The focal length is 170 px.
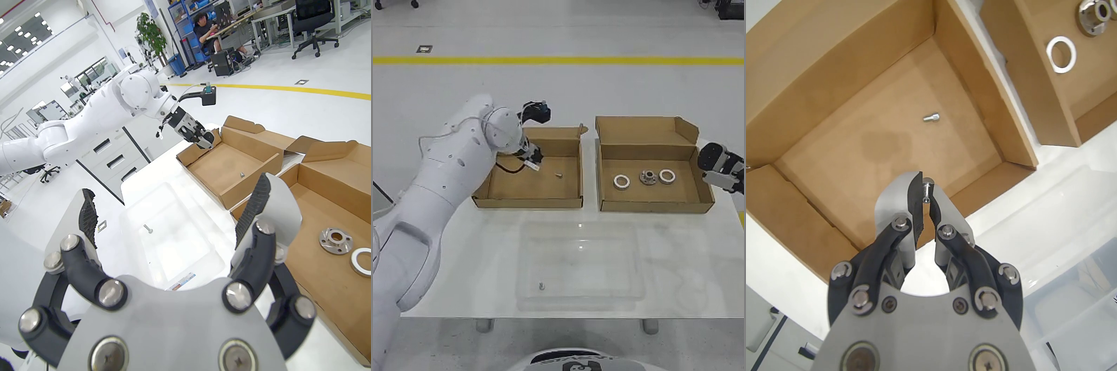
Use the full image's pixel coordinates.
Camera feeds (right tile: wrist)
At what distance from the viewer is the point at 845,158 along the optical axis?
24.1 cm

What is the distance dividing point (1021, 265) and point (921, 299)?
0.359m

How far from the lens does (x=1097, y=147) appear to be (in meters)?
0.289

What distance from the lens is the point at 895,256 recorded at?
8.0 centimetres

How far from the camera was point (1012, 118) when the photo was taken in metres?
0.189

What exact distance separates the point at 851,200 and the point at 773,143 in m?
0.125

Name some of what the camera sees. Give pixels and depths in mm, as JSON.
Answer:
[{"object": "small silver bolt", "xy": [926, 192], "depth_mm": 122}]

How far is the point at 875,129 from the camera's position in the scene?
236mm

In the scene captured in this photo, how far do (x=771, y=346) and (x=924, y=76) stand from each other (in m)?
0.902

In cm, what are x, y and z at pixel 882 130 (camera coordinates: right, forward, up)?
(-7.0, 23.8, 7.8)

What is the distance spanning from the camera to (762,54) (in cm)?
23.4

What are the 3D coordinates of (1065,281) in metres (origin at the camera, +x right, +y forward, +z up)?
(0.307, 0.374, -0.220)

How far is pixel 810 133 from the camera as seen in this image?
22.6 cm

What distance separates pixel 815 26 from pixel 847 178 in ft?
0.646

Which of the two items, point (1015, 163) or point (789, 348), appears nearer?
point (1015, 163)

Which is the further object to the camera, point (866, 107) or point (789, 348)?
point (789, 348)

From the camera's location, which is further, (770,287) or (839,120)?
(770,287)

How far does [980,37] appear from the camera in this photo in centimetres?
22.1
